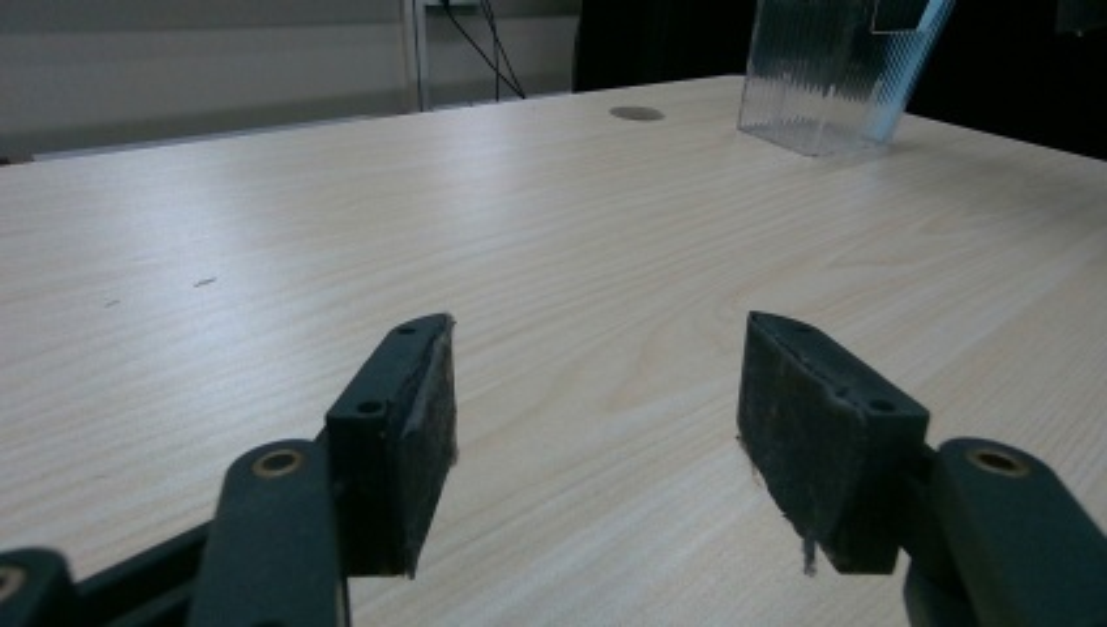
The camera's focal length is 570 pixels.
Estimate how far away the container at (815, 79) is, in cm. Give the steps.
Actual size ~ 12.3 cm
Opposite edges: (745, 78), (917, 78)
Apparent size = 917 - 745 = 172 px
Depth = focal length * actual size / apparent size = 570 * 12.3 / 172 = 40.8 cm
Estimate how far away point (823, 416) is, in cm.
7.6
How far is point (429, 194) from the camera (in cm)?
32.5
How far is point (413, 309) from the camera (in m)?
0.230
